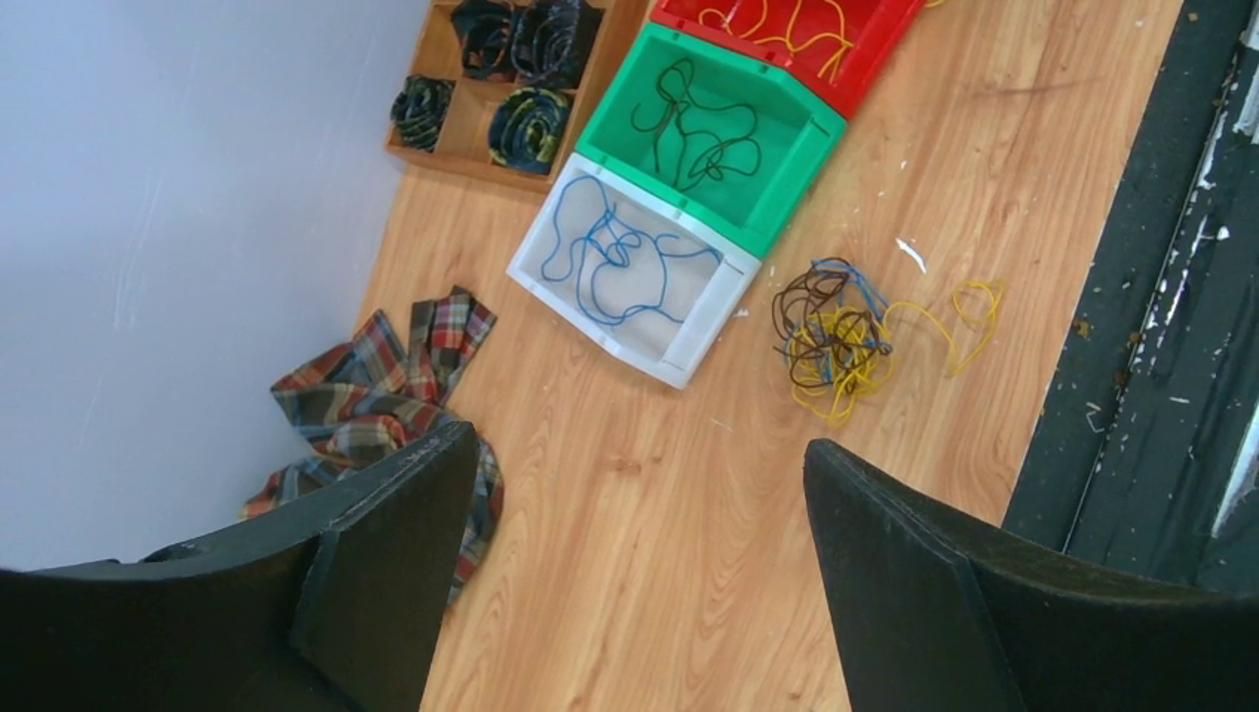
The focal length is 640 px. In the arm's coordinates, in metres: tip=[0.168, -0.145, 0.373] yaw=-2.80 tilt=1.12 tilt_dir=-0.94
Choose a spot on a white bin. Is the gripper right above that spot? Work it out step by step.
White bin: pixel (653, 252)
Spot straight below the gripper: (897, 468)
Error right in the picture ≈ -0.195 m
Error up in the picture ≈ 0.187 m
Picture right, in the arm's axes = (cos(yaw), sin(yaw)) = (cos(-2.80), sin(-2.80)) = (-0.942, -0.335)
Picture up, in the arm's axes = (-sin(yaw), cos(yaw)) = (0.335, -0.942)
Move = error right * picture right + error up * picture up = -0.195 * (-0.942, -0.335) + 0.187 * (0.335, -0.942) = (0.246, -0.111) m
Target = tip + move = (0.168, -0.145) + (0.246, -0.111) = (0.414, -0.256) m
Length of the move = sqrt(0.246^2 + (-0.111)^2) = 0.270 m
Lined up (within 0.02 m)? 0.270 >= 0.02, so no
